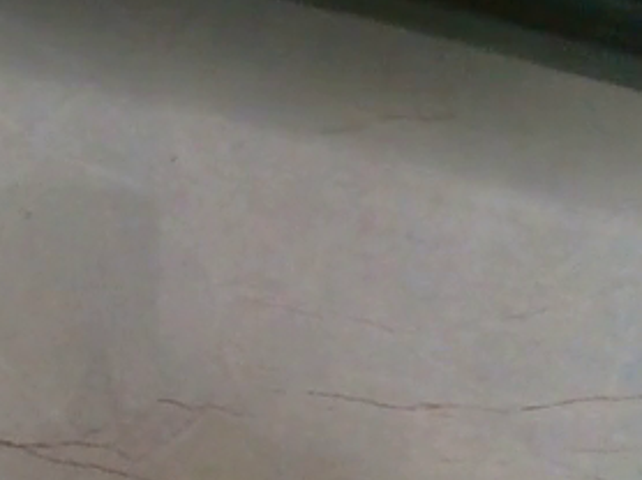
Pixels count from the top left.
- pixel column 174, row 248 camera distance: 104 mm.
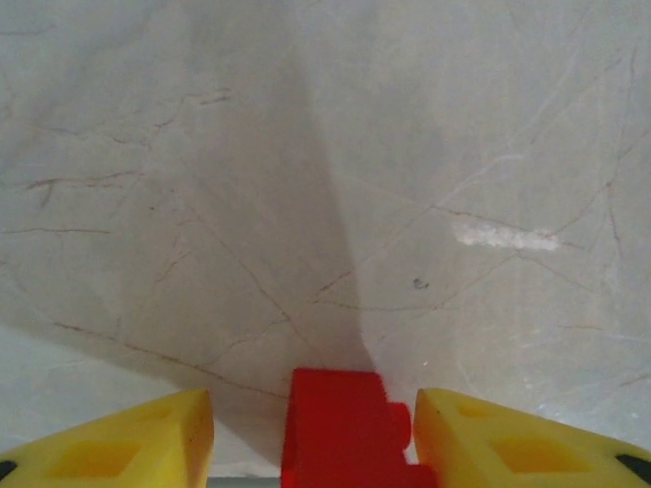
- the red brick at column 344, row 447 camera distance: 75 mm.
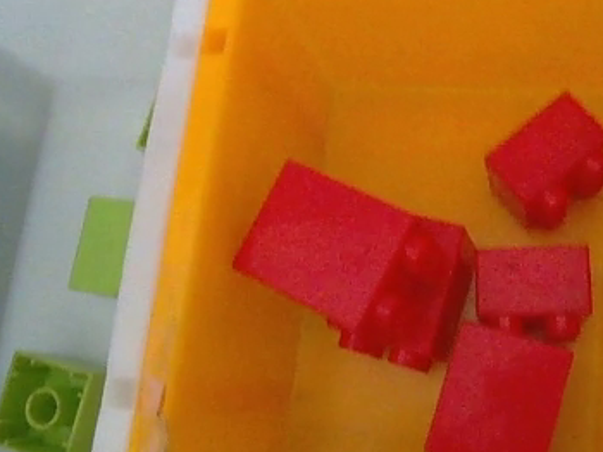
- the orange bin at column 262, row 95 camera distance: 189 mm.
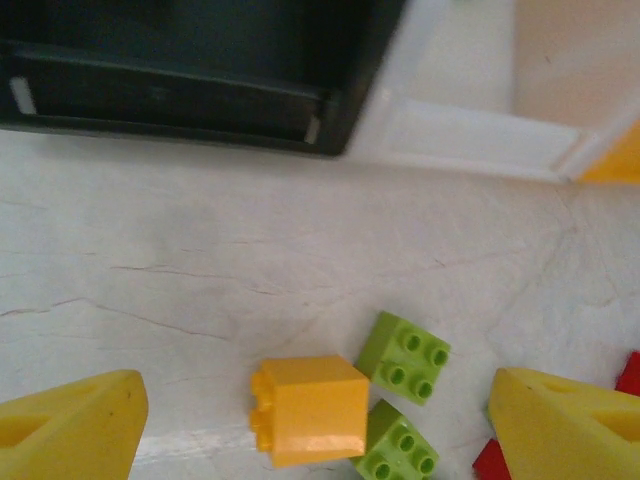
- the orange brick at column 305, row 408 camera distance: 149 mm.
